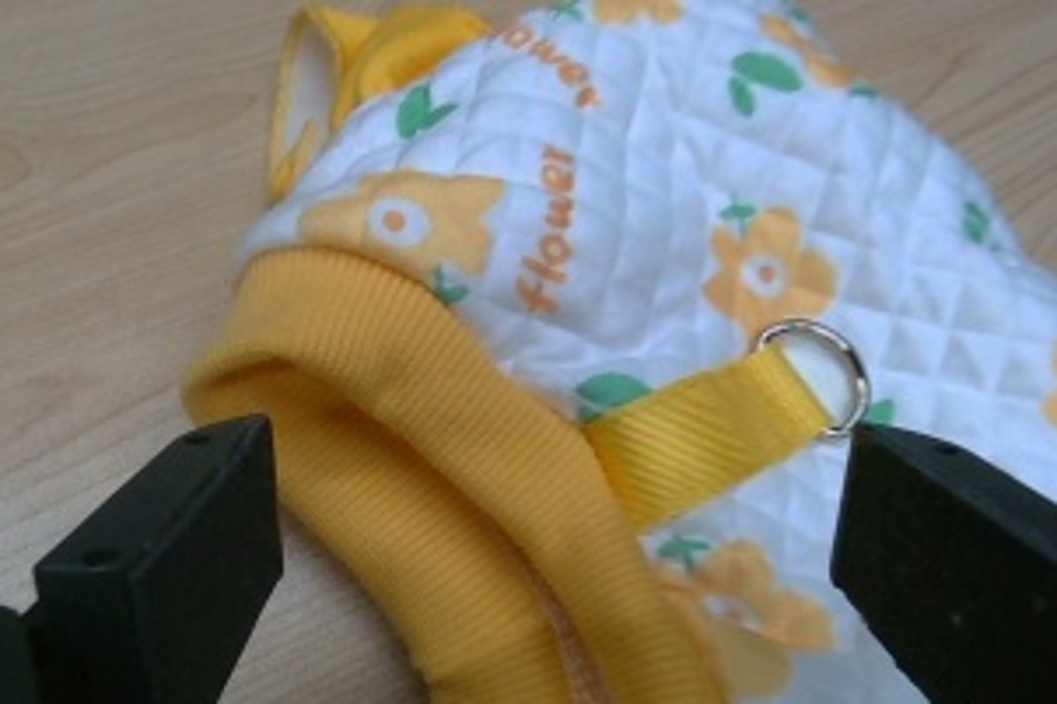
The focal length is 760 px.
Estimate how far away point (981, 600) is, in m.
0.07
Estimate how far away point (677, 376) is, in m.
0.13
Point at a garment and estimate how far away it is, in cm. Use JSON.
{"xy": [638, 183], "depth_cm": 13.6}
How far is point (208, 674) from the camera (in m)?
0.07
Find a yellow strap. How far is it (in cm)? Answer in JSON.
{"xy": [691, 439], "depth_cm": 12.0}
